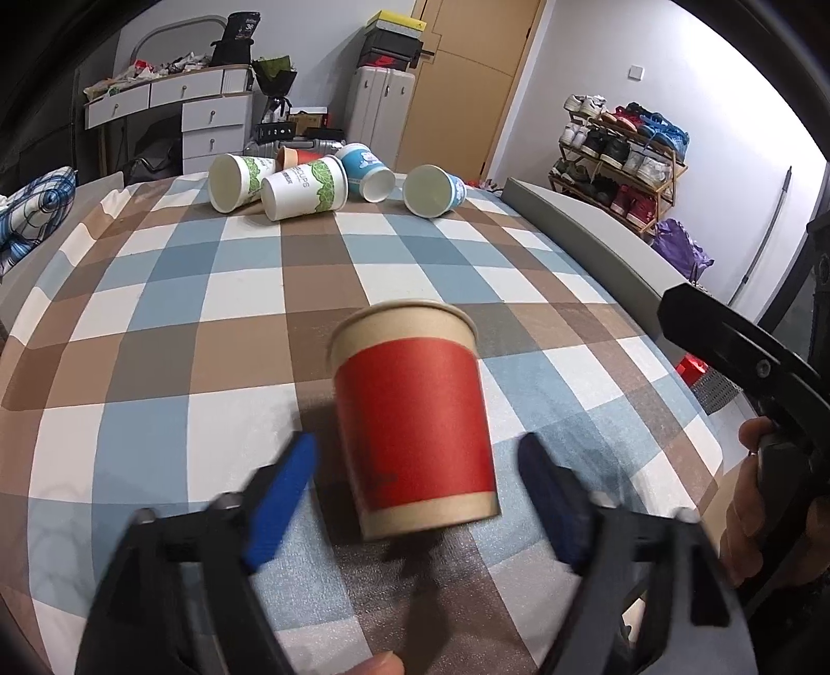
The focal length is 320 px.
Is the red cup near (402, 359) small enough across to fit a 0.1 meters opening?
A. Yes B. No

A. Yes

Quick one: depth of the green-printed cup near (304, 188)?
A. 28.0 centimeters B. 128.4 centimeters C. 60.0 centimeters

A. 28.0 centimeters

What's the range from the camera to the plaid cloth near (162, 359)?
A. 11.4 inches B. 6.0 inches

B. 6.0 inches

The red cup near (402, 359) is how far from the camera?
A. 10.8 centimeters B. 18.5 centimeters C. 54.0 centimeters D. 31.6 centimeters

A. 10.8 centimeters

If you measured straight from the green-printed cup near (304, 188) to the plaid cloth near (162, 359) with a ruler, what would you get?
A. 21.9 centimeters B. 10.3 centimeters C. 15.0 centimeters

A. 21.9 centimeters

